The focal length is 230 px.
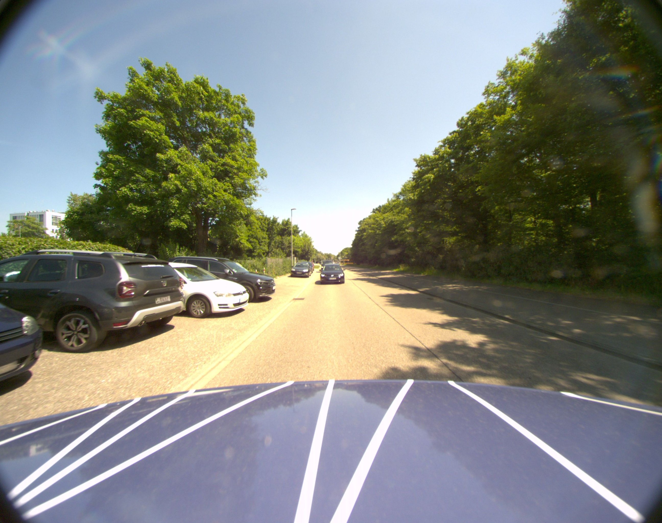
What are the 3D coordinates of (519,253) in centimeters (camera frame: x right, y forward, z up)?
(1009, 1255, 55)

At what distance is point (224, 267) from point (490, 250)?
15051 millimetres

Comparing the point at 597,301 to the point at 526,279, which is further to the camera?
the point at 526,279

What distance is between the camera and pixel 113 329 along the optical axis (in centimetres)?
378

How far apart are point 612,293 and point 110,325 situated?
1451cm

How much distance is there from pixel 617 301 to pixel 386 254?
34.3 m

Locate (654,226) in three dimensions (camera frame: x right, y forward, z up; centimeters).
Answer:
(1032, 745, 122)

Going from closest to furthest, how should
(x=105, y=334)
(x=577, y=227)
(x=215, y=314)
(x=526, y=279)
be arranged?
(x=105, y=334), (x=215, y=314), (x=577, y=227), (x=526, y=279)

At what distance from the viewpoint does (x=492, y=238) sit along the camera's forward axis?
1793 cm

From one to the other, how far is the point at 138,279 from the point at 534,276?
15.8 metres

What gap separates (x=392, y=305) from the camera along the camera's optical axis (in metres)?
8.55

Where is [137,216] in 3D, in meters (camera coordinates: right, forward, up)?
(-11.08, 13.22, 2.71)

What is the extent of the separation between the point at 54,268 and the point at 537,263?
665 inches

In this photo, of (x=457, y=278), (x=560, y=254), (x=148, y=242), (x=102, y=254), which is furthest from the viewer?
(x=148, y=242)

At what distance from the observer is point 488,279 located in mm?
15310

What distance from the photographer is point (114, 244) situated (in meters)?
18.1

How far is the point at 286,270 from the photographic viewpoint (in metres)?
25.7

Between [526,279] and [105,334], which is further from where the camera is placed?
[526,279]

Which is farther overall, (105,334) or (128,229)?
(128,229)

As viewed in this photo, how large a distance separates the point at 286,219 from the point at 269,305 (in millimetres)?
62926

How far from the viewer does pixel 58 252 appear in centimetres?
761

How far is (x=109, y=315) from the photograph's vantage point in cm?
374

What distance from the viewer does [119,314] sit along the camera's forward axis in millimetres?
3869
